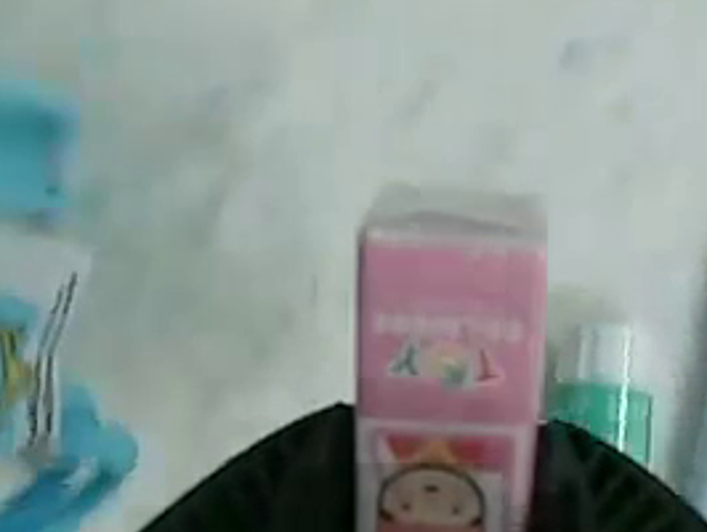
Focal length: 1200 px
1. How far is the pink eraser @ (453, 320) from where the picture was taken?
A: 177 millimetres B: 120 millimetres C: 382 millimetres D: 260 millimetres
B
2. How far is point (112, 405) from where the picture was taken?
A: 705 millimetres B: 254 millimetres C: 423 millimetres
B
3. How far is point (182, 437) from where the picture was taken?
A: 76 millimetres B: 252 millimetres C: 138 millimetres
B
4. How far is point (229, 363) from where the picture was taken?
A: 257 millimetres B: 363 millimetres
A
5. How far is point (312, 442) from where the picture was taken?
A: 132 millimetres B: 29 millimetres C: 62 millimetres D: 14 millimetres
A
